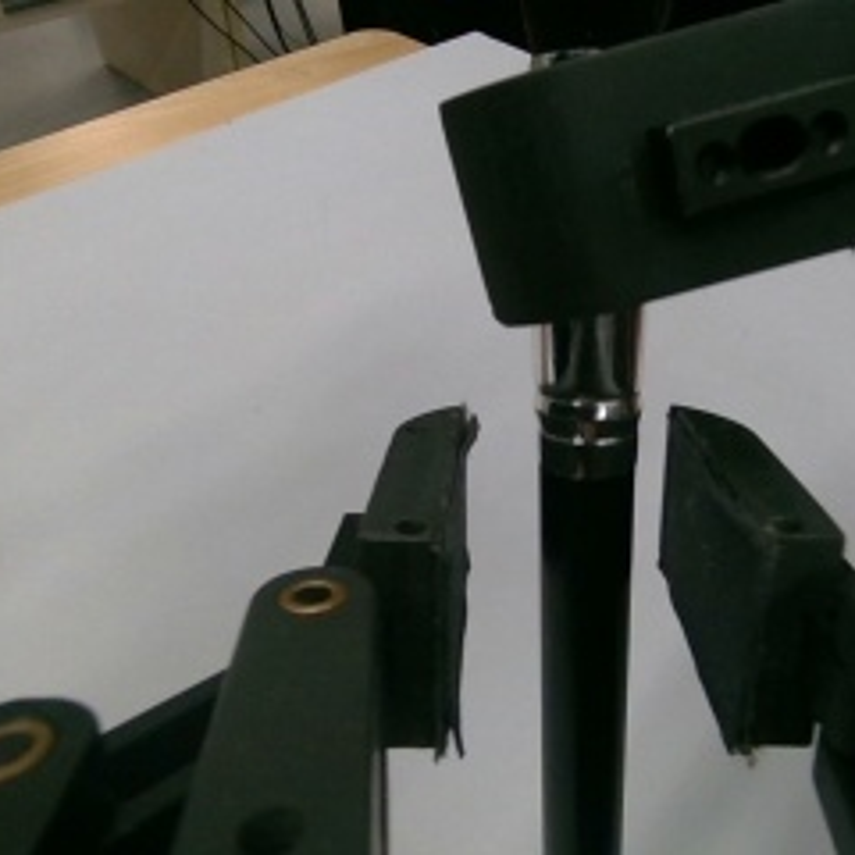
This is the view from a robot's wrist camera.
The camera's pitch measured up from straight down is 43 degrees.
